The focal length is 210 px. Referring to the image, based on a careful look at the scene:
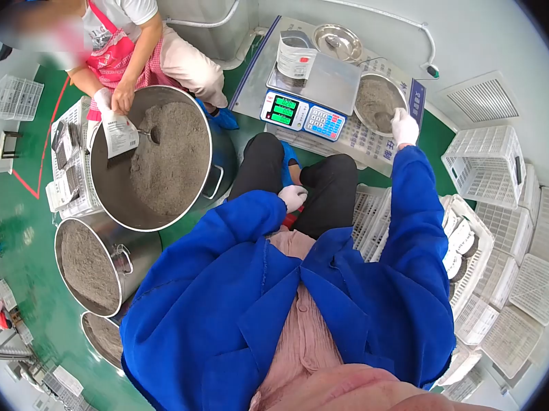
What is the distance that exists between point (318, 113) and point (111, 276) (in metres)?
1.048

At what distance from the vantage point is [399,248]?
0.349m

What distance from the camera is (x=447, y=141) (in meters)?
1.119

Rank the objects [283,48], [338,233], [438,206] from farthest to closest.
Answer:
1. [338,233]
2. [283,48]
3. [438,206]

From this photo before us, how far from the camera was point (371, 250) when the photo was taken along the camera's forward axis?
0.792 metres

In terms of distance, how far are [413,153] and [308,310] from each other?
430 millimetres

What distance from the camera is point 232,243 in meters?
0.402

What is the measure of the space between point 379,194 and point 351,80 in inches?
20.48

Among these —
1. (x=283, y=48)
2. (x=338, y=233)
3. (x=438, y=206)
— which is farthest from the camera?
(x=338, y=233)

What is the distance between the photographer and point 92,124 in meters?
0.588

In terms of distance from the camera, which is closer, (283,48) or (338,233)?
(283,48)

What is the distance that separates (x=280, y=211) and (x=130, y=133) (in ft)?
1.773

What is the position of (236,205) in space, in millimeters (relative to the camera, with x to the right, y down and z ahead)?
(-87, 1, 478)

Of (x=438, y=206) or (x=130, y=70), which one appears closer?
(x=438, y=206)

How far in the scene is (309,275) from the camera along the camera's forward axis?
10.79 inches

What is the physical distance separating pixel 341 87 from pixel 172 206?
87.1 cm

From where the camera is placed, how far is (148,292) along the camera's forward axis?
212 millimetres

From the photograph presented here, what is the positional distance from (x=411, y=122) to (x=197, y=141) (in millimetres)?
787

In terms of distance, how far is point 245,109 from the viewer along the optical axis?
721 millimetres

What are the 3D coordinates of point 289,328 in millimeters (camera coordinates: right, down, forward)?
(18, 140, 211)

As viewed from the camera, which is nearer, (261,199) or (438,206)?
(438,206)

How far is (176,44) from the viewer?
530mm

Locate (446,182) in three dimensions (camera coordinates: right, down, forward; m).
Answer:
(1.331, -0.182, 1.217)
